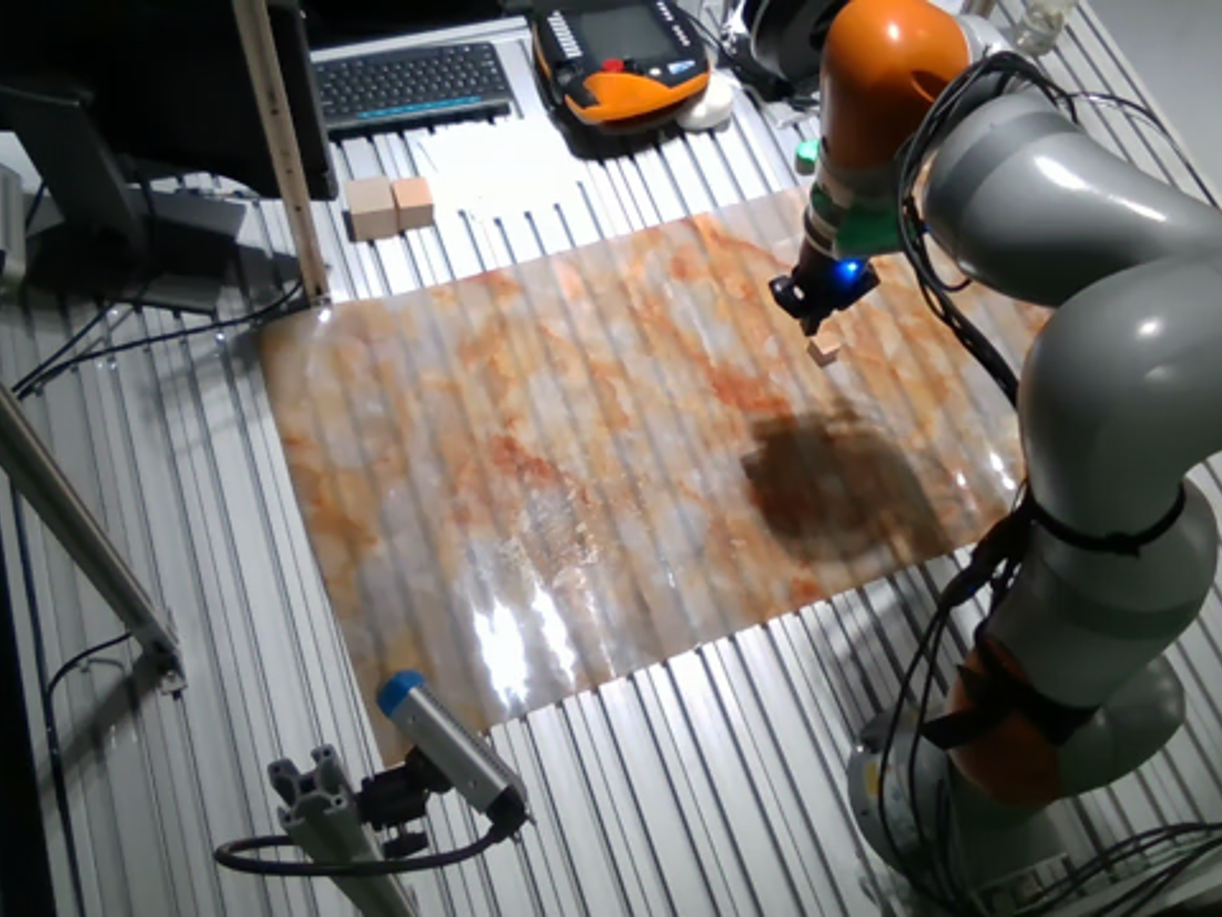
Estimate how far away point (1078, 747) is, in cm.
92.8
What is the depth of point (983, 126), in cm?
87.6
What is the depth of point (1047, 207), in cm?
83.1
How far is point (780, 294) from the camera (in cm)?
125.3
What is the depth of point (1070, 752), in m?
0.93
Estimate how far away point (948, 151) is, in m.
0.89
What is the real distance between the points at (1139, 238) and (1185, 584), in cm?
24.9
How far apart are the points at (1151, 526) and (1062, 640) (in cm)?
14.1
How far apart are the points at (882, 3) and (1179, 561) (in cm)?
51.0
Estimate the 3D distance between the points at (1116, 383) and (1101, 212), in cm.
16.9
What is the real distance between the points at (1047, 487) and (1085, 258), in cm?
17.1
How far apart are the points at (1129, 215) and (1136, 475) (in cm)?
19.4
